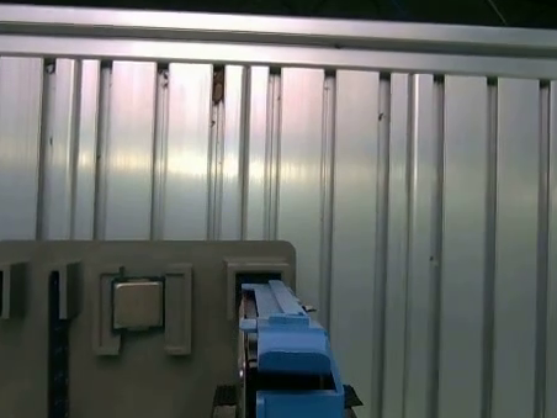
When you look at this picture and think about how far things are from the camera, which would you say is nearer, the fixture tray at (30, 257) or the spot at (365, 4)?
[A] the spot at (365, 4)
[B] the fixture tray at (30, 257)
[B]
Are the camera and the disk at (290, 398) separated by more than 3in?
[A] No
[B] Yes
[B]
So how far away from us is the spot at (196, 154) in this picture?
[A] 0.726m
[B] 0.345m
[B]
